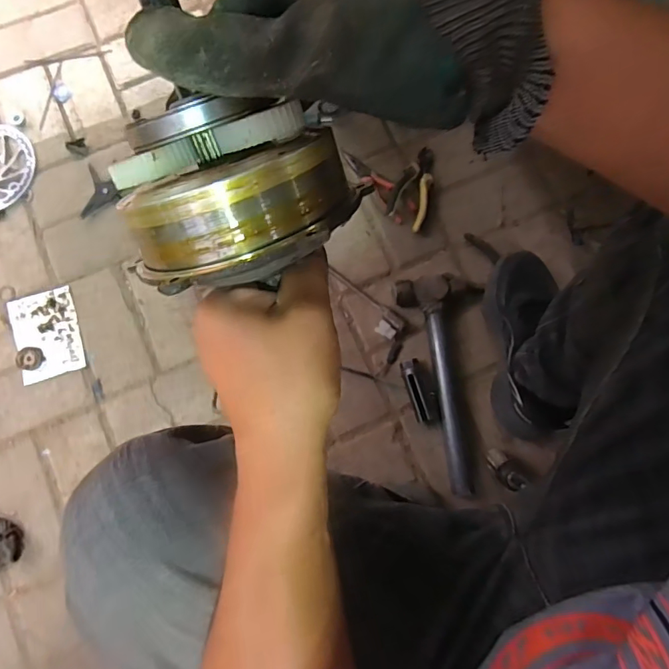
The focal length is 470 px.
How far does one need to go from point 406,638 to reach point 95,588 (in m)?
0.19

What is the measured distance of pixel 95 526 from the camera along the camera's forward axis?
0.25 metres

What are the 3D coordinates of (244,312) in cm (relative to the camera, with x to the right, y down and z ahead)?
(-4.1, -1.0, 21.5)

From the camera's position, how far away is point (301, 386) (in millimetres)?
213

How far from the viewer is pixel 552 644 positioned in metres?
0.30

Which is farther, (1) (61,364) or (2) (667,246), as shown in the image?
(1) (61,364)

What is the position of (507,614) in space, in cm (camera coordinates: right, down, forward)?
(12.0, 19.4, 33.8)

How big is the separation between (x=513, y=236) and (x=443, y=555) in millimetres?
552

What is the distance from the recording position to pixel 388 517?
34.3 cm

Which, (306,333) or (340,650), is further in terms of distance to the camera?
(340,650)

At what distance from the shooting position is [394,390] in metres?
0.71

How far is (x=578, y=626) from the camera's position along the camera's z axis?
302 mm

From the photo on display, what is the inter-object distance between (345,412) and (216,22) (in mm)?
584

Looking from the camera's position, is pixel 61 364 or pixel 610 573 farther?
pixel 61 364

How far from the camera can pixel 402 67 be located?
167 millimetres

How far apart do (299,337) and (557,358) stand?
41.5 centimetres

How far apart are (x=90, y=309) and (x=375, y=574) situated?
0.59 m

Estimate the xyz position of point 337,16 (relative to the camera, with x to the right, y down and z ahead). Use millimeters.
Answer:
(1, -108, 156)

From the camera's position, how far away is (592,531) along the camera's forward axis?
1.104ft

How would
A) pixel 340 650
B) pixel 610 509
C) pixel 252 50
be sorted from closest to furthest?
1. pixel 252 50
2. pixel 340 650
3. pixel 610 509

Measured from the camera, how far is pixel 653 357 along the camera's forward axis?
0.31 m

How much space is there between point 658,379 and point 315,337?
23.5 cm

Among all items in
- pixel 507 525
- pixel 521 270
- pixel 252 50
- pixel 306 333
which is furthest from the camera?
pixel 521 270
